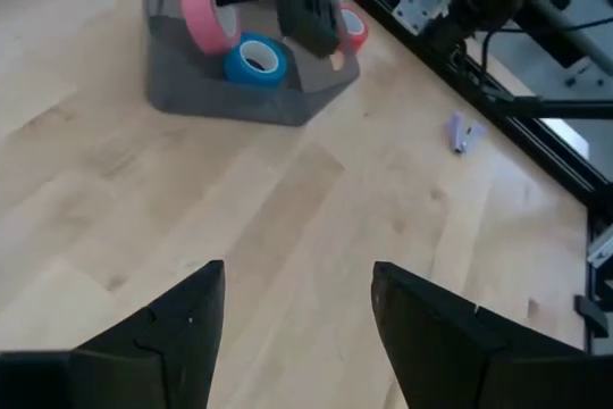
How far does the blue tape roll at pixel (254, 63) sit from the gripper fingertips? A rough figure will do. 296 millimetres
alignment move for the pink tape roll at pixel (211, 22)? A rough figure will do. 52 millimetres to the left; 97 millimetres up
How far ahead of the fingertips is the pink tape roll at pixel (211, 22), measured along the gripper's pointing direction? A rough figure will do. 238 millimetres
